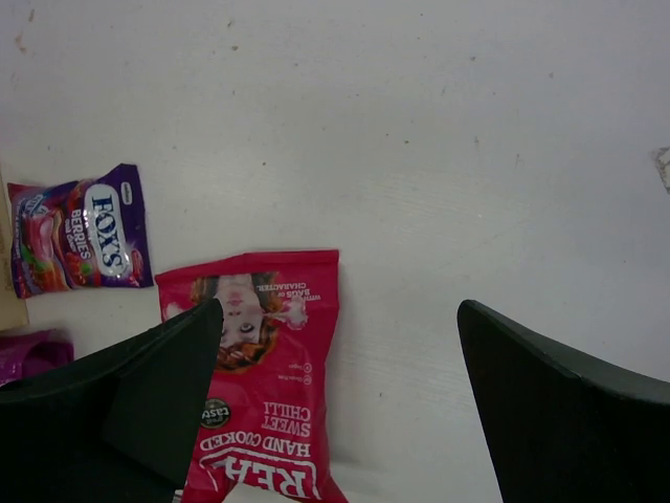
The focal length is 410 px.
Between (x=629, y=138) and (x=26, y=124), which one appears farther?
(x=26, y=124)

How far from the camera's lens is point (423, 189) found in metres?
0.409

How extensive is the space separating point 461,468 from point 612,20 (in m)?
0.454

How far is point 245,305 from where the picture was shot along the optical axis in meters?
0.401

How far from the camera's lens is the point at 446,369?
409 mm

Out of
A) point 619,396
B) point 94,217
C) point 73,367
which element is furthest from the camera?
point 94,217

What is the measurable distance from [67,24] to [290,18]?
26.4 centimetres

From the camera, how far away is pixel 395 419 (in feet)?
1.371

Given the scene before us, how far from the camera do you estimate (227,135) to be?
0.438m

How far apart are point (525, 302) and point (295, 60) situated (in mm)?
336

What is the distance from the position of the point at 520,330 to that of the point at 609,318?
34.5cm

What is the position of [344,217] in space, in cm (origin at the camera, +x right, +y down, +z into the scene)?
(0.2, -4.1, 42.1)

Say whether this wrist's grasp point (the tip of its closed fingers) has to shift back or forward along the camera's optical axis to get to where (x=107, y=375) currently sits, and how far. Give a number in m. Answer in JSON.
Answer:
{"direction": "back", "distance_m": 0.071}

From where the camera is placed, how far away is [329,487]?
0.372 meters

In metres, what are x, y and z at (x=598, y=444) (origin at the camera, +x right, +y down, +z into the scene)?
(0.043, 0.031, 0.068)

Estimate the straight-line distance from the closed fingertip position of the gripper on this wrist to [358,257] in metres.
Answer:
0.271

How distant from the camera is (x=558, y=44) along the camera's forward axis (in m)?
0.387

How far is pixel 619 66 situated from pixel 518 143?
11.3 centimetres

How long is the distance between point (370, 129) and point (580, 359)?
36.1 centimetres

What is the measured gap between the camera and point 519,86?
39.3cm

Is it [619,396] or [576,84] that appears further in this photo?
[576,84]

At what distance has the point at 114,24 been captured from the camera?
456 millimetres

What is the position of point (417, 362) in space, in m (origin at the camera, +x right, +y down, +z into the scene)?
(0.074, 0.104, 0.413)

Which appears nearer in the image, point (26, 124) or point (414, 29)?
point (414, 29)

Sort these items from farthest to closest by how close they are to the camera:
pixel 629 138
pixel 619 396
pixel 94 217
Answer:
1. pixel 94 217
2. pixel 629 138
3. pixel 619 396

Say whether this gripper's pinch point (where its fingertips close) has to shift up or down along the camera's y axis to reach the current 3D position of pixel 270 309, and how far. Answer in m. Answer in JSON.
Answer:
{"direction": "down", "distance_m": 0.032}

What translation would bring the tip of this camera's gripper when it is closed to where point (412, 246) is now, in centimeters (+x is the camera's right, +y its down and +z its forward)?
(7.1, -2.9, 26.2)
